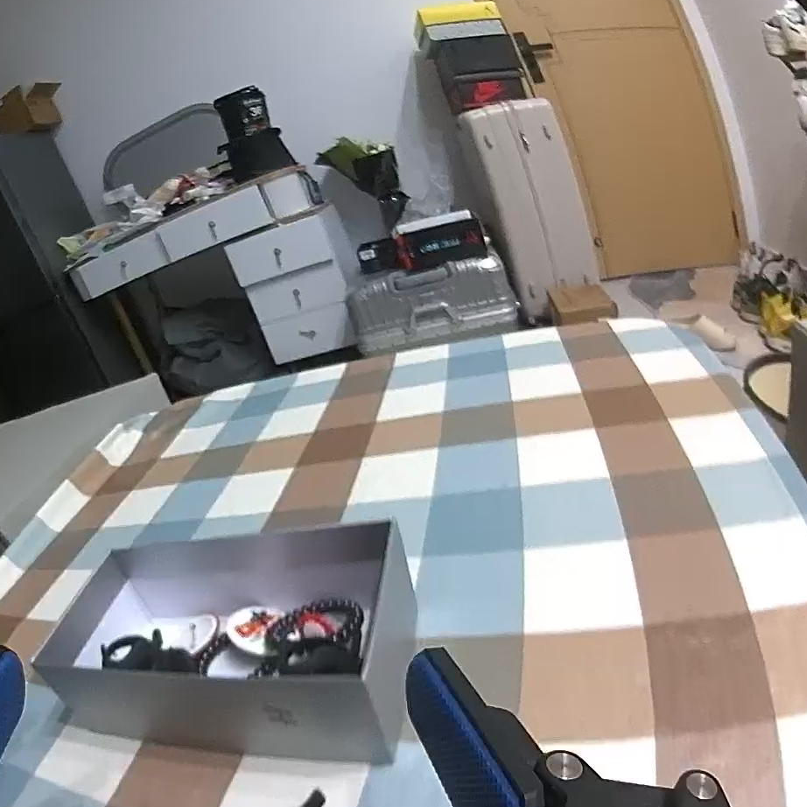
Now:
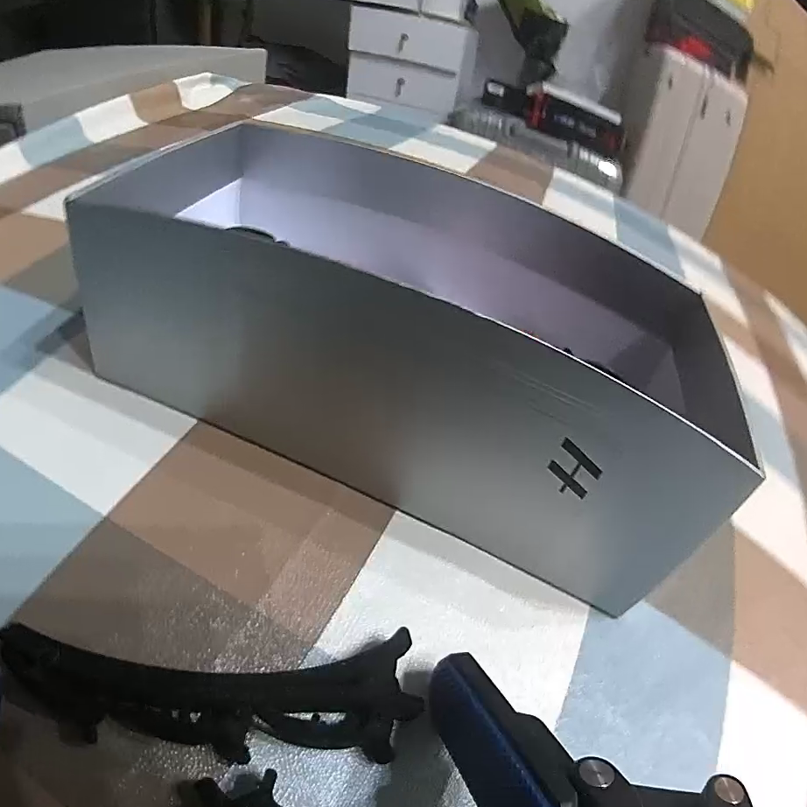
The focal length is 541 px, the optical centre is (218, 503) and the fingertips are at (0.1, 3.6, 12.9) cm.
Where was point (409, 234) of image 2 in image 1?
[229, 581]
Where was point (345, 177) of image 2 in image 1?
[185, 561]
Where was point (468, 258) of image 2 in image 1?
[271, 579]
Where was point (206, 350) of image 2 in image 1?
[133, 713]
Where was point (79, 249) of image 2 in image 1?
[49, 685]
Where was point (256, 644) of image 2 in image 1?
out of view
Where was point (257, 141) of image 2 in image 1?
[127, 559]
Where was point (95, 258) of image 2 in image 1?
[63, 688]
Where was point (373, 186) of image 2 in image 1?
[203, 561]
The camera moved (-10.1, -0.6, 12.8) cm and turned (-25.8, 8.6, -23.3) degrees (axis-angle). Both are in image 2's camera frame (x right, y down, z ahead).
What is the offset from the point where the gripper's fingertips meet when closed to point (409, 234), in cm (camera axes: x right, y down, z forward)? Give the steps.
Match in image 1: (229, 581)
Lens distortion: too large to triangulate
Depth by eye ≈ 17.0 cm
Right of the camera ≈ 6.9 cm
Down from the camera ≈ -9.8 cm
Offset = (right, down, depth) - fingertips = (6.9, -9.8, 17.0) - (0.1, 3.6, 12.9) = (6.8, -13.4, 4.1) cm
Between the fingers? no
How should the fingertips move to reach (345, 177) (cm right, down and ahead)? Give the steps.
Match in image 1: (185, 561)
Lens distortion: too large to triangulate
Depth by eye ≈ 16.6 cm
Right of the camera ≈ 4.6 cm
Down from the camera ≈ -11.8 cm
Offset = (right, down, depth) - fingertips = (4.6, -11.8, 16.6) - (0.1, 3.6, 12.9) = (4.5, -15.4, 3.7) cm
Between the fingers? no
